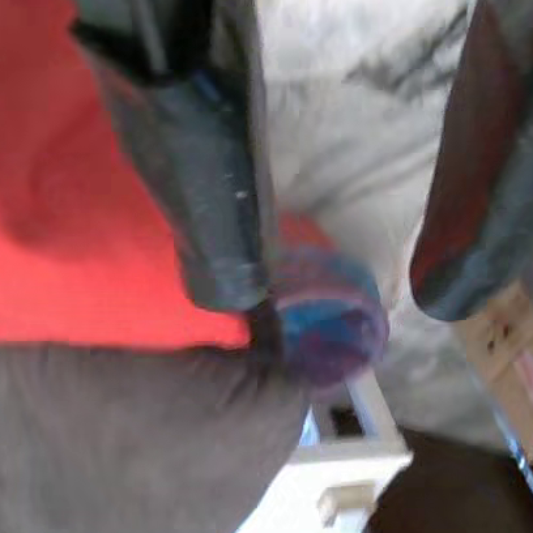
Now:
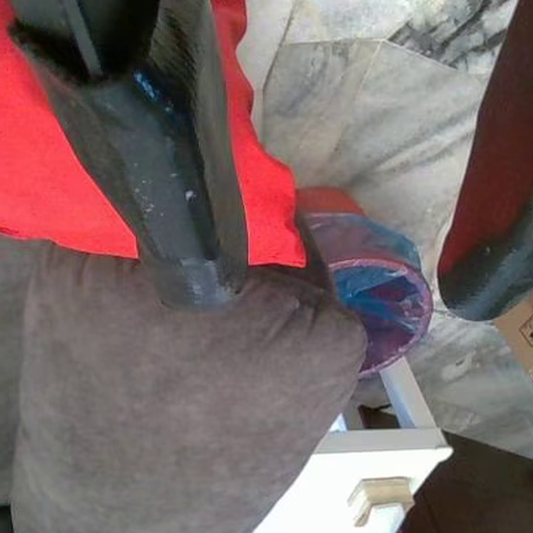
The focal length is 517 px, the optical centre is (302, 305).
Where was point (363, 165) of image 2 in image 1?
[324, 191]
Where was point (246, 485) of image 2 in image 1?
[205, 524]
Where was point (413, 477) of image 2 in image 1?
[376, 482]
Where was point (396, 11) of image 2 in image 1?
[351, 53]
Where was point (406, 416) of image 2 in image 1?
[371, 424]
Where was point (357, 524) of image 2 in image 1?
[325, 525]
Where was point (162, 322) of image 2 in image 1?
[121, 399]
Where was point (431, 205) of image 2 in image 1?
[393, 227]
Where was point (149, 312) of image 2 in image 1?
[109, 391]
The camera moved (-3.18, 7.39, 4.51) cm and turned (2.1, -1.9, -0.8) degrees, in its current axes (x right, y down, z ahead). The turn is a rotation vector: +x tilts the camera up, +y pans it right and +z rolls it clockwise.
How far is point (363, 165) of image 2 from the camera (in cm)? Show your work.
Same point in image 1: (324, 191)
Lens distortion: small
Without the rotation = (324, 191) rotated by (-2.1, 1.9, 0.8) degrees = (342, 211)
Disparity in y = 211 - 165 = 46 px
Pixels from centre = 211 - 305 = -94 px
Depth = (focal length · move down - pixels from centre · move ahead) / disparity = (517 · 7.39 - (-94) · 4.51) / 46 = (3820.63 - (-423.94)) / 46 = 4244.57 / 46 = 92.3 cm
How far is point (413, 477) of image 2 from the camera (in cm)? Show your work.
Same point in image 1: (376, 482)
Lens distortion: small
Without the rotation = (376, 482) rotated by (-2.1, 1.9, 0.8) degrees = (392, 506)
Disparity in y = 506 - 477 = 29 px
Pixels from centre = 506 - 305 = 201 px
Depth = (focal length · move down - pixels from centre · move ahead) / disparity = (517 · 7.39 - 201 · 4.51) / 29 = (3820.63 - 906.51) / 29 = 2914.12 / 29 = 100.5 cm
